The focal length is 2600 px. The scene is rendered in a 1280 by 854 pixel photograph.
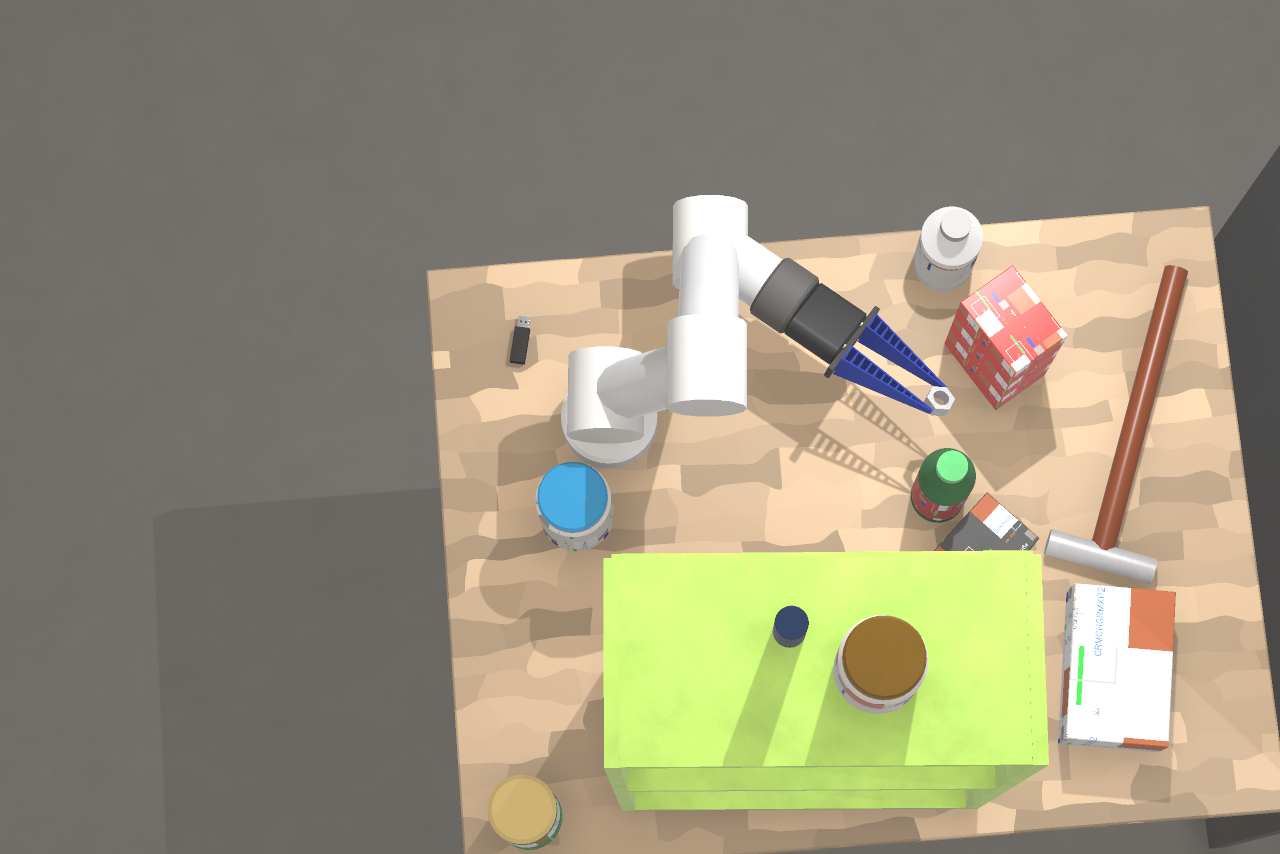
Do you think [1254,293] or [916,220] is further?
[916,220]

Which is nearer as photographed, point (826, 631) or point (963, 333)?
point (826, 631)

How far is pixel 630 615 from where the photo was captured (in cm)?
210.4

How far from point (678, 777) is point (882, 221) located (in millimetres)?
1223

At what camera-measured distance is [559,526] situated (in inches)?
100.41

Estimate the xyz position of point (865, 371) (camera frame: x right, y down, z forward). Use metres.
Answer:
(0.222, -0.055, 2.554)

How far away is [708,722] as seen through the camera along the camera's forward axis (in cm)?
208.4

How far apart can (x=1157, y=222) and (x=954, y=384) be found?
277 millimetres

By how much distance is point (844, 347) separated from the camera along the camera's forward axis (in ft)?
8.411

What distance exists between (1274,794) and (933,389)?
0.531m

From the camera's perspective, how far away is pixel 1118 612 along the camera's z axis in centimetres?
257.4

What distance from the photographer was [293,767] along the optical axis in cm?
324.1

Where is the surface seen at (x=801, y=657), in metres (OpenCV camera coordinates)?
(0.130, 0.186, 2.094)

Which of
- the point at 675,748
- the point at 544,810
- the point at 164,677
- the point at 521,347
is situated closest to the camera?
the point at 675,748

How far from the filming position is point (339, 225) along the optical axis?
3388 millimetres

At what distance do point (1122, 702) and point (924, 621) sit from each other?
531mm

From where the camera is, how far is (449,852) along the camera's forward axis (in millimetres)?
3215
